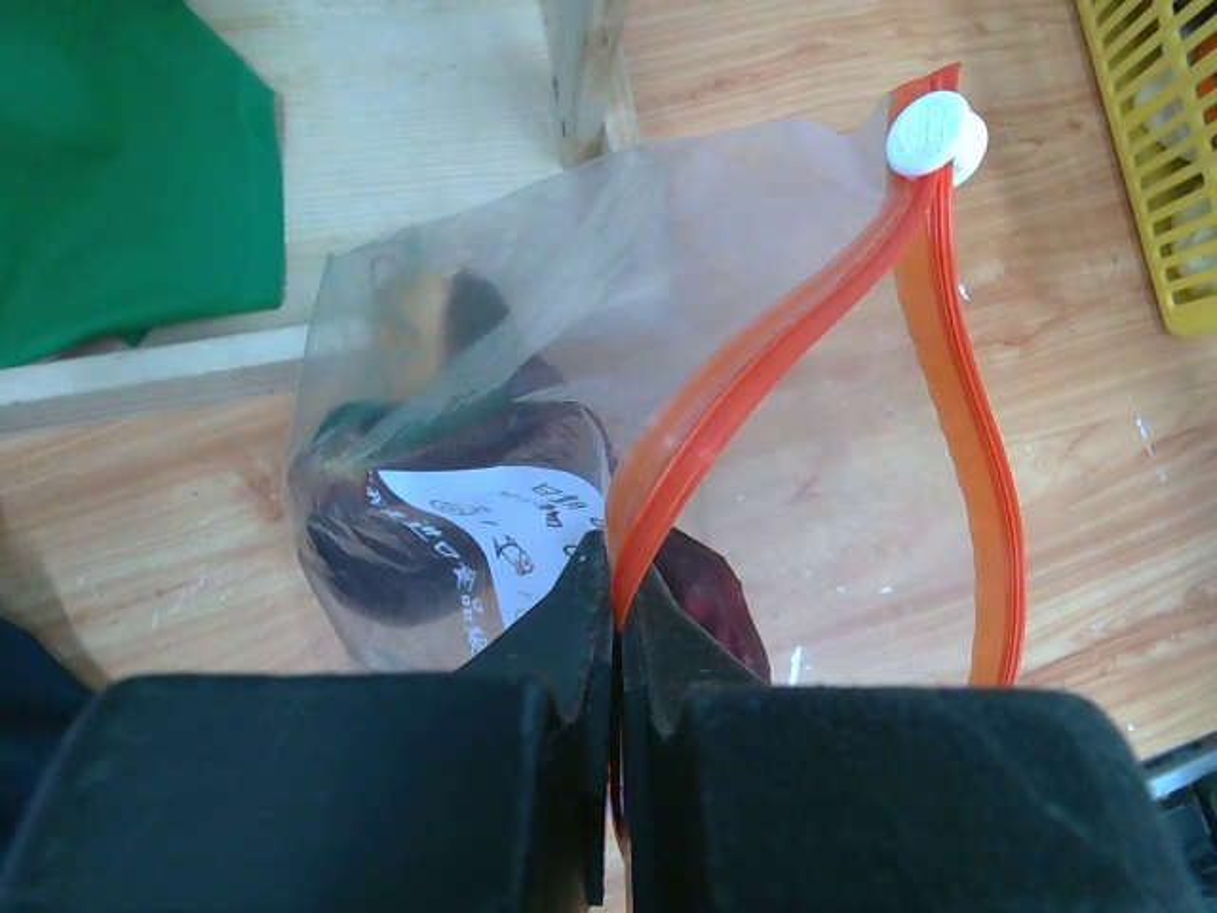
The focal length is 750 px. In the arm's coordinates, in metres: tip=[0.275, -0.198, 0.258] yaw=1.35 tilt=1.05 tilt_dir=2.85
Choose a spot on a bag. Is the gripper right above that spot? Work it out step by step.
Bag: pixel (812, 419)
Where the gripper would land: (616, 555)
Gap right in the image ≈ 0.135 m
Gap up in the image ≈ 0.090 m
Image right, in the arm's axes = (cos(yaw), sin(yaw)) = (cos(1.35), sin(1.35)) = (0.219, 0.976)
Image up, in the arm's axes = (-sin(yaw), cos(yaw)) = (-0.976, 0.219)
Move = gap right × image right + gap up × image up = 0.135 × (0.219, 0.976) + 0.090 × (-0.976, 0.219) = (-0.058, 0.151) m
Goal = tip + move = (0.275, -0.198) + (-0.058, 0.151) = (0.217, -0.047) m
Distance to move = √((-0.058)² + 0.151²) = 0.162 m
Lined up (within 0.02 m)? 0.162 ≥ 0.02, so no
